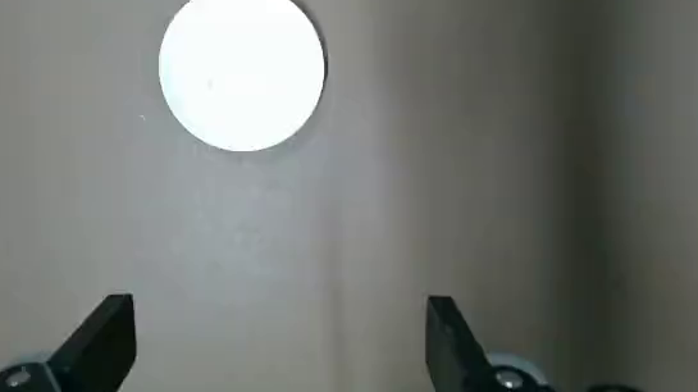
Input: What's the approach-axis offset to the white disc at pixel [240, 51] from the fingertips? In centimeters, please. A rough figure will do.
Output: 43 centimeters
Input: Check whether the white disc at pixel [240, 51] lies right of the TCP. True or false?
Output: false
